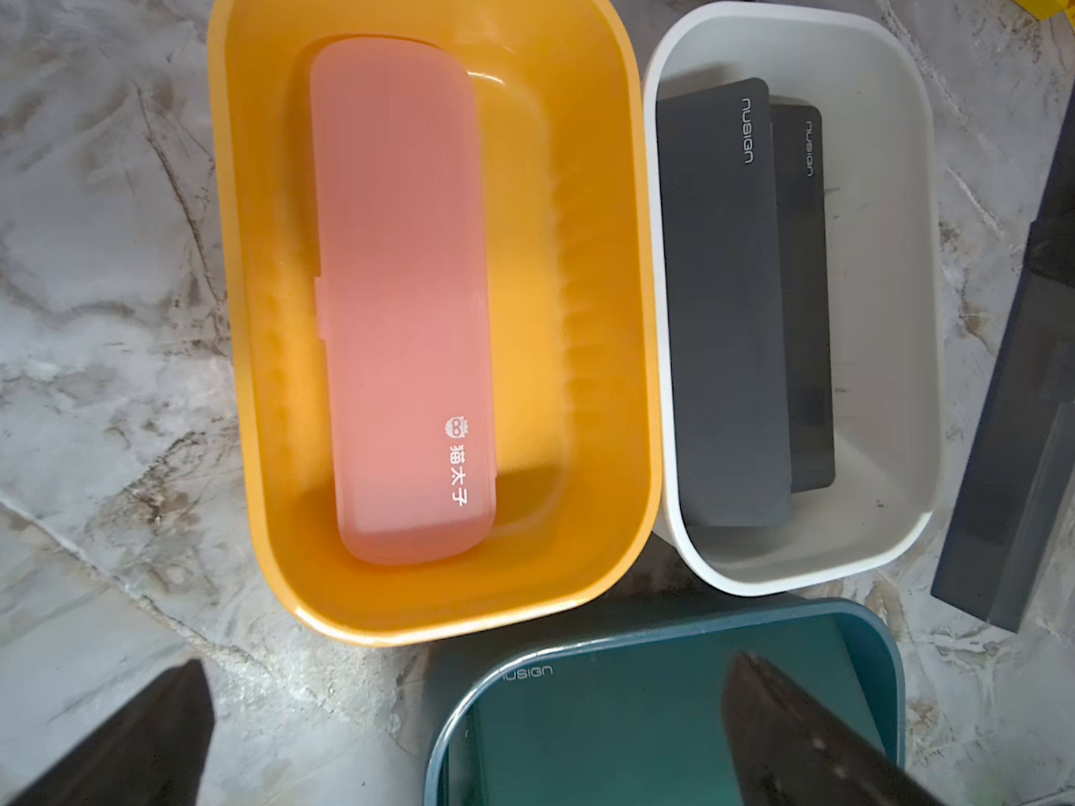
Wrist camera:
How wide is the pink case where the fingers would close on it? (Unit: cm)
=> around 7.6cm
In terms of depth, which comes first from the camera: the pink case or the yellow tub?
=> the yellow tub
